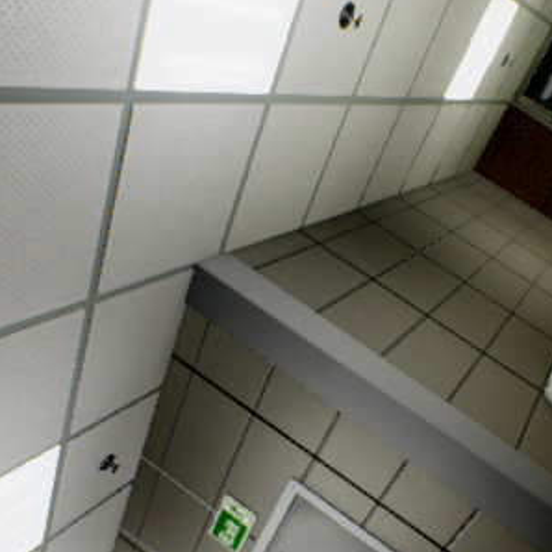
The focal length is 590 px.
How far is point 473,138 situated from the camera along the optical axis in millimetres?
7674

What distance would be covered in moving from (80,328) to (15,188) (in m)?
0.93

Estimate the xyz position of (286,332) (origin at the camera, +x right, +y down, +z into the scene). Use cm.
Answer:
(7, 34, 350)

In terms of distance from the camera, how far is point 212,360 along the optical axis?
154 inches

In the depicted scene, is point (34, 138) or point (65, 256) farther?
point (65, 256)

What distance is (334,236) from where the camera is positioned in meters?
4.88

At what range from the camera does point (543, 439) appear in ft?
11.2

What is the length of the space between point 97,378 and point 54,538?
1.45 metres

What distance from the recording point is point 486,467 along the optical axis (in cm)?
299

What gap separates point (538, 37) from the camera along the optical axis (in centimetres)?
758

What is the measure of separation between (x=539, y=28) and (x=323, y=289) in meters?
5.36

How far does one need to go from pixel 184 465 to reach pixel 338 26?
303 cm

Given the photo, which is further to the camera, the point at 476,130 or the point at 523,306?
the point at 476,130

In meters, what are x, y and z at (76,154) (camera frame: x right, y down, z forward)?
(-0.73, -0.43, 2.58)

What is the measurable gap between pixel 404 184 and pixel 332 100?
8.06 feet

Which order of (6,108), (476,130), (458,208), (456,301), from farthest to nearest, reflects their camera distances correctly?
(476,130)
(458,208)
(456,301)
(6,108)

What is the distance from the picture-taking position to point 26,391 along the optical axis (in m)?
3.07

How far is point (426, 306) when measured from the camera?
174 inches

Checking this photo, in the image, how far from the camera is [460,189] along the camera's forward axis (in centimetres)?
760

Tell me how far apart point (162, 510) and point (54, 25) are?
11.6ft

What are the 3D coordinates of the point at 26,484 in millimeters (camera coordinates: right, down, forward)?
(-1390, 1202, 3493)

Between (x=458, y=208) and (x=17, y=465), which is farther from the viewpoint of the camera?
(x=458, y=208)

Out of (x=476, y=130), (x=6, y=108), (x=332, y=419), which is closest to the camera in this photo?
(x=6, y=108)
